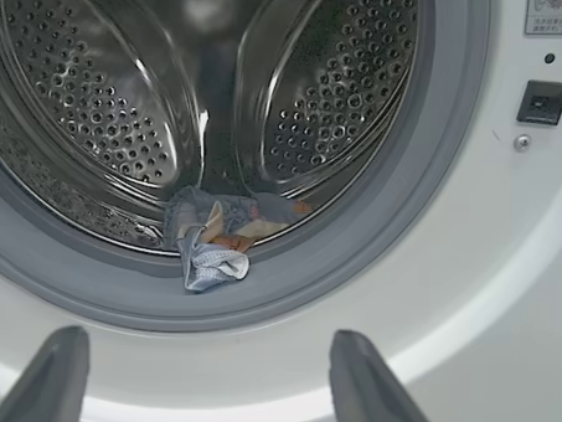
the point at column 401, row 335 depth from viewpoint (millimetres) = 408
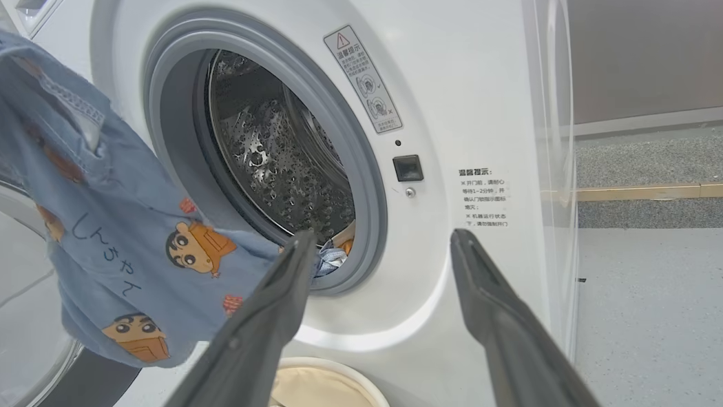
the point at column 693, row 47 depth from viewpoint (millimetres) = 788
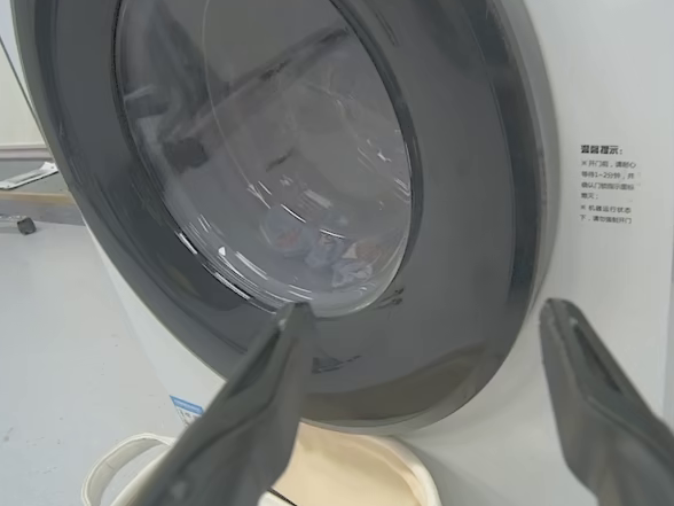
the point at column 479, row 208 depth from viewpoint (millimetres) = 317
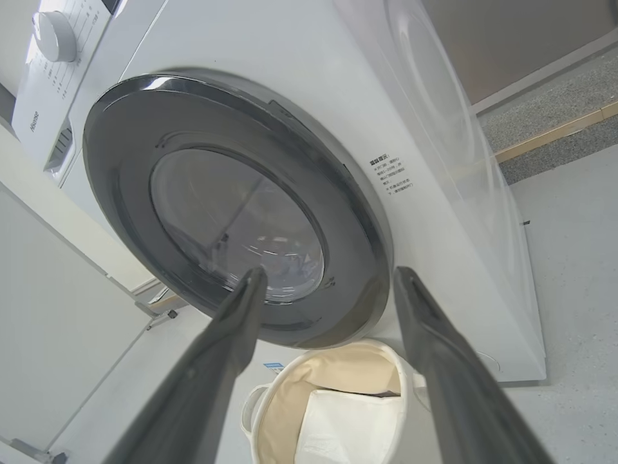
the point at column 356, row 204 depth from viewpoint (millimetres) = 332
